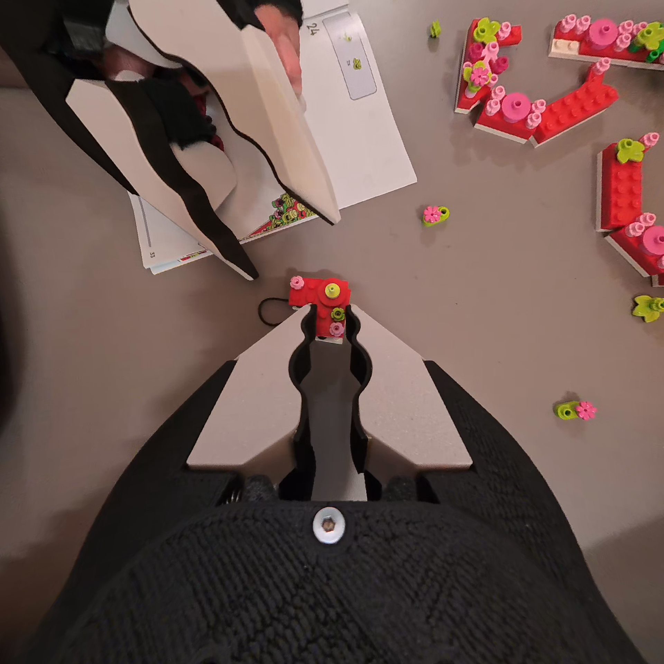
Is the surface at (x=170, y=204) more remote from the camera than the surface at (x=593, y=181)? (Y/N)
N
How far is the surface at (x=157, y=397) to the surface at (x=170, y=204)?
approximately 10.8cm
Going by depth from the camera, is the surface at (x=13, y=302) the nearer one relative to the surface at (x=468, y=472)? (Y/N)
N
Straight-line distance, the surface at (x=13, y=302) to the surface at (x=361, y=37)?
approximately 27.0cm
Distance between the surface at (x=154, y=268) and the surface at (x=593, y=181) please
approximately 27.0cm
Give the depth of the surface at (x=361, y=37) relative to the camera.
approximately 17.5cm
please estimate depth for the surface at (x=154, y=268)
approximately 16.9cm
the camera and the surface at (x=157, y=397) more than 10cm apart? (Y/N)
Y
